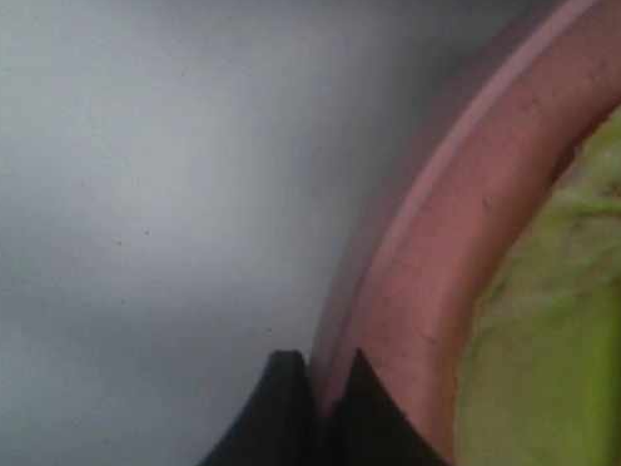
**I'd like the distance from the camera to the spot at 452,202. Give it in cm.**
11.8 centimeters.

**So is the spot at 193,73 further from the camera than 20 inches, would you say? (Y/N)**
N.

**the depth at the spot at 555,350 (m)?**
0.133 meters.

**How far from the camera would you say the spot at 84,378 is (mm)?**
206 millimeters.

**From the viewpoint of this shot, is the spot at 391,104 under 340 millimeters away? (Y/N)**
Y.

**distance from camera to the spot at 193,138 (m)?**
0.199 meters.

